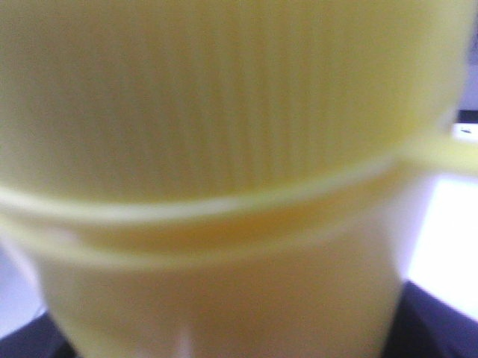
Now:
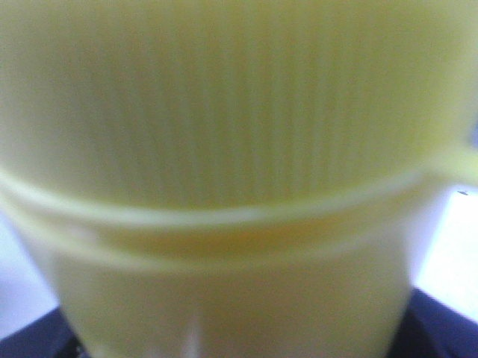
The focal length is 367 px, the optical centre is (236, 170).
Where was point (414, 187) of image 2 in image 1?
[404, 98]
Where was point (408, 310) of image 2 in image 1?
on the gripper
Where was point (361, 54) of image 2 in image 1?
out of view
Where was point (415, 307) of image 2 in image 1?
on the gripper
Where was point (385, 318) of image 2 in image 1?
on the gripper
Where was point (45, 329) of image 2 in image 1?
on the gripper
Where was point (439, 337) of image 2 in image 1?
on the gripper
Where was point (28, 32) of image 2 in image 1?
out of view
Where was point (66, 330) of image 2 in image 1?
on the gripper
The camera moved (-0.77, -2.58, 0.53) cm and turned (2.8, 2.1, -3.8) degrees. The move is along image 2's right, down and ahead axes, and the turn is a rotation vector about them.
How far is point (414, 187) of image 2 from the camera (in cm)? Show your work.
In image 1: (404, 98)
Lens distortion: small
Without the rotation = (404, 98) rotated by (-2.8, -2.1, 3.8) degrees = (390, 128)
Shift in y = 128 - 187 = -59 px
Pixels from centre = 128 - 170 = -42 px
Depth = (focal length · move down - pixels from centre · move ahead) / shift = (367 · (-2.58) - (-42) · 0.53) / (-59) = (-946.86 - (-22.26)) / (-59) = -924.6 / (-59) = 15.7 cm
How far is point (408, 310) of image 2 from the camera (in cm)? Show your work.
In image 1: it moves with the camera, so can't triangulate
Depth ≈ 7.5 cm
